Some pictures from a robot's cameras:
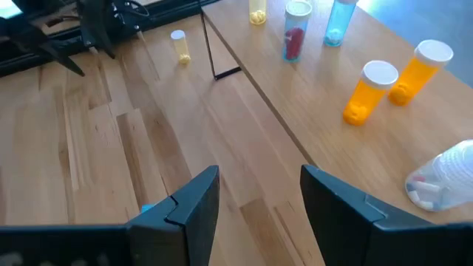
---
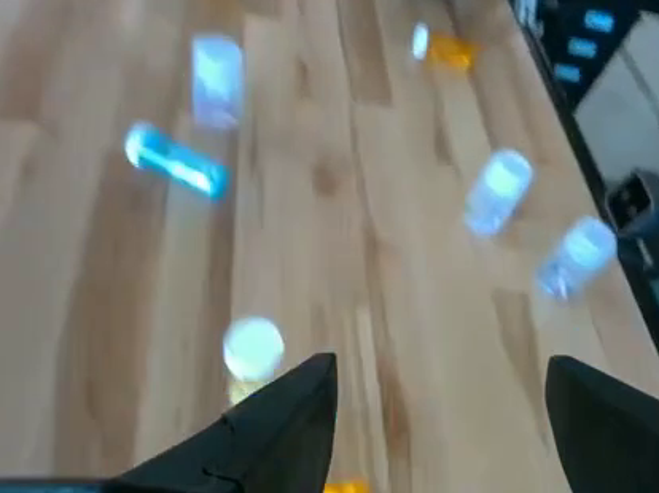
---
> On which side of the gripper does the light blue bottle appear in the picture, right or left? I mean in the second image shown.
left
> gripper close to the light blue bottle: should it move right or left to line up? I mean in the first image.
right
